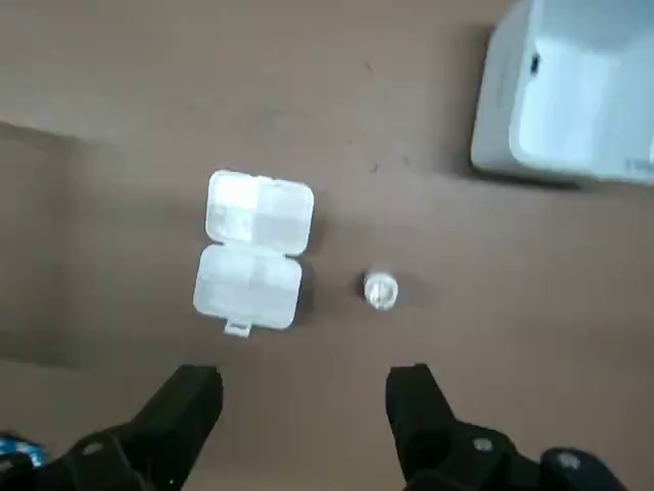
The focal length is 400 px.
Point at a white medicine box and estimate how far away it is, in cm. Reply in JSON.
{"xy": [258, 214], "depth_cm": 41.3}
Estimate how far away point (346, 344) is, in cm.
44.5
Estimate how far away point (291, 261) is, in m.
0.420
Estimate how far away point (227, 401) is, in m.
0.460
